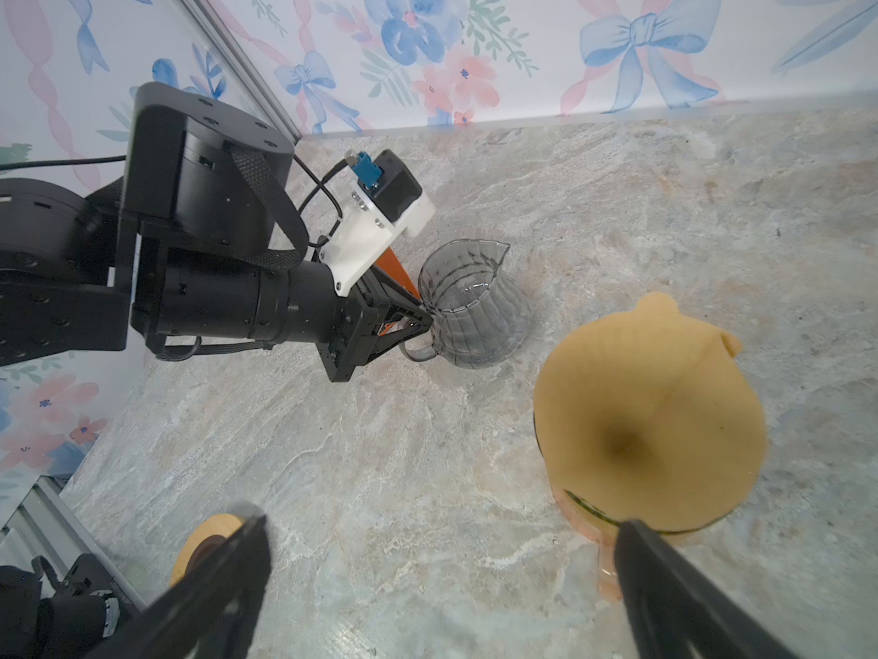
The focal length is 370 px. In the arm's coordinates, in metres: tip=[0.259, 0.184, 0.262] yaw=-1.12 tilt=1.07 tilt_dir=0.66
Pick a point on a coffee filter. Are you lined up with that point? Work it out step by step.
Coffee filter: at (651, 411)
Where the gripper would land if lowered vertically: (549, 566)
Gap right in the image ≈ 0.081 m
Gap up in the image ≈ 0.068 m
Image right, in the arm's axes = (cos(yaw), sin(yaw)) = (cos(-1.12), sin(-1.12)) = (0.436, -0.900)
Image up, in the arm's axes = (-sin(yaw), cos(yaw)) = (0.900, 0.436)
Move = gap right · image right + gap up · image up = 0.081 · (0.436, -0.900) + 0.068 · (0.900, 0.436) = (0.097, -0.043) m
Goal = tip + move = (0.259, 0.184) + (0.097, -0.043) = (0.356, 0.141) m
Distance to move = √(0.097² + (-0.043)²) = 0.106 m
Lined up (within 0.02 m)? 0.106 ≥ 0.02, so no
